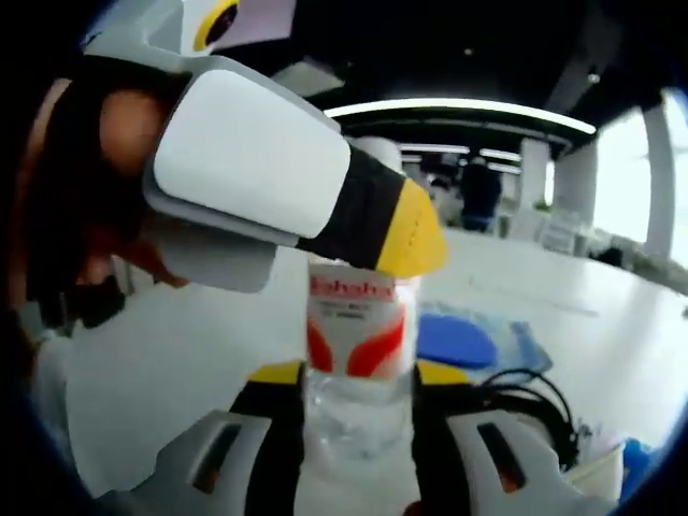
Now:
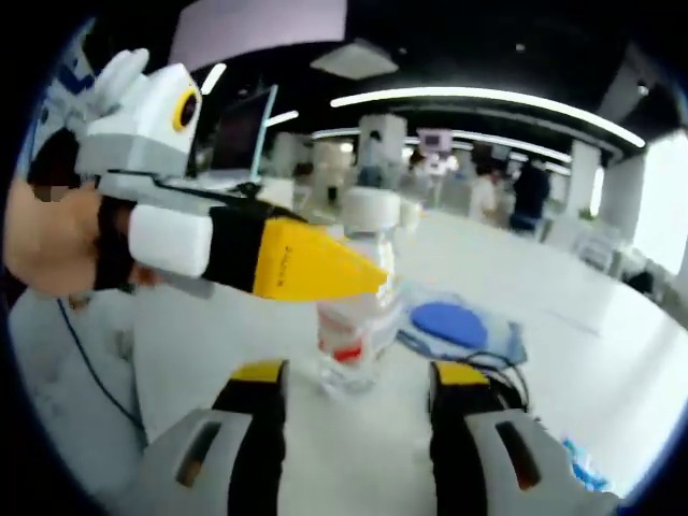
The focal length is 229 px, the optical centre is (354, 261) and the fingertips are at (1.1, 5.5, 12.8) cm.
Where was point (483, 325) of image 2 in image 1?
[486, 334]
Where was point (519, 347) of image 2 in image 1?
[537, 353]
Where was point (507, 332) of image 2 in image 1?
[515, 337]
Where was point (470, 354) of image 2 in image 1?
[489, 376]
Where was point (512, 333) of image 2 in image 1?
[521, 337]
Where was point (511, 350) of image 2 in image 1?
[529, 358]
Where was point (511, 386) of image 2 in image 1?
[541, 400]
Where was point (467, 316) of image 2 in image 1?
[464, 329]
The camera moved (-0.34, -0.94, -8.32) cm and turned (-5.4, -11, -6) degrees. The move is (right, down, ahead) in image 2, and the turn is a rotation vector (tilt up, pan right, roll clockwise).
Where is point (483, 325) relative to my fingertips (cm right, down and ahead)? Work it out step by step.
Match in image 1: (486, 334)
Lens distortion: large, but it mostly cancels out here
With the camera's turn undone = (486, 334) rotated by (5.4, 11, 6) degrees = (538, 336)
Shift in x = 538 - 483 = 55 px
Pixels from centre = 538 - 354 = 184 px
Depth = (focal length * move right - pixels from centre * move ahead) / shift = (229 * (-0.34) - 184 * (-8.32)) / 55 = (-77.86 - (-1530.88)) / 55 = 1453.02 / 55 = 26.4 cm
Right of the camera: about 17.2 cm
Down from the camera: about 8.5 cm
From the fingertips = (right, down, depth) - fingertips = (17.2, 8.5, 26.4) - (1.1, 5.5, 12.8) = (16.1, 3.0, 13.6) cm
Between the fingers? no
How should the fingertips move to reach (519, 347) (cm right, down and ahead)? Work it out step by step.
Match in image 1: (537, 353)
Lens distortion: too large to triangulate
Depth by eye: about 21.3 cm
Right of the camera: about 20.2 cm
Down from the camera: about 10.6 cm
From the fingertips = (right, down, depth) - fingertips = (20.2, 10.6, 21.3) - (1.1, 5.5, 12.8) = (19.1, 5.1, 8.5) cm
Between the fingers? no
